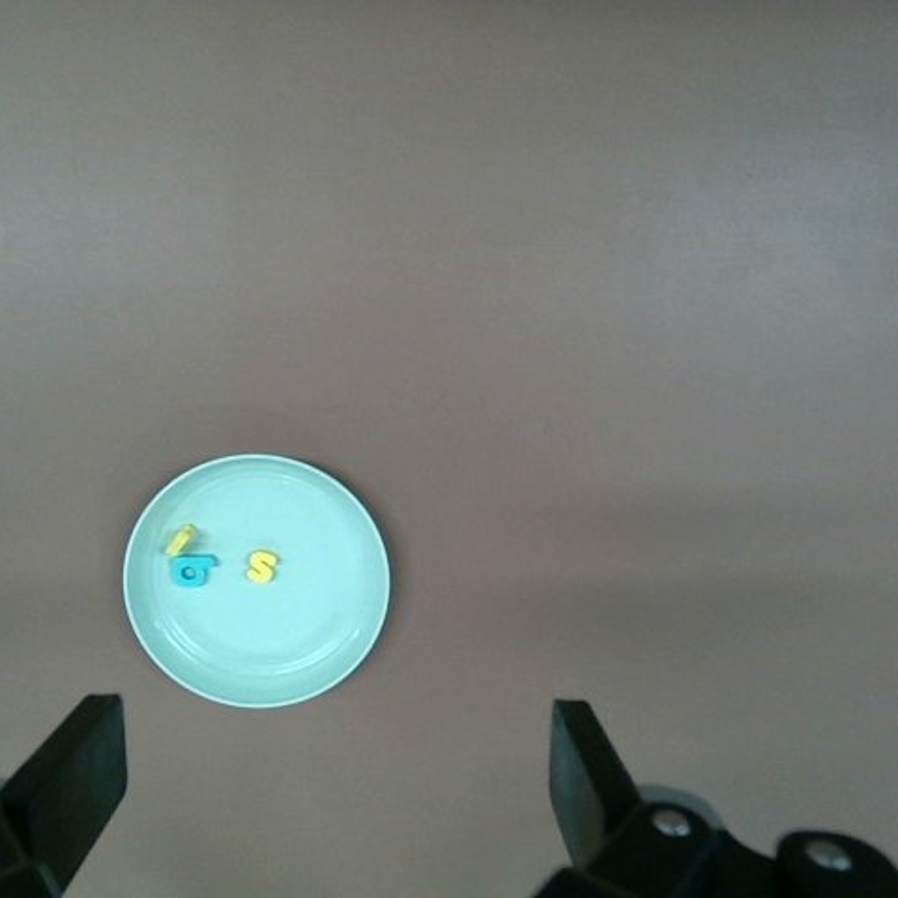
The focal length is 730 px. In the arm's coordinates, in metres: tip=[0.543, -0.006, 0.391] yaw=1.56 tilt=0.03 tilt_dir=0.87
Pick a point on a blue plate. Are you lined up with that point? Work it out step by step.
Blue plate: pixel (247, 644)
Going straight down, the gripper lands at: (362, 461)
Gap right in the picture: about -0.092 m
Gap up in the picture: about -0.144 m
Picture right, in the arm's axes = (cos(yaw), sin(yaw)) = (cos(1.56), sin(1.56)) = (0.011, 1.000)
Picture up, in the arm's axes = (-sin(yaw), cos(yaw)) = (-1.000, 0.011)
Move = gap right * picture right + gap up * picture up = -0.092 * (0.011, 1.000) + (-0.144) * (-1.000, 0.011) = (0.143, -0.094) m
New position = tip + move = (0.543, -0.006) + (0.143, -0.094) = (0.686, -0.100) m
Length of the move = sqrt(0.143^2 + (-0.094)^2) = 0.171 m
Lined up (within 0.02 m)? 0.171 >= 0.02, so no
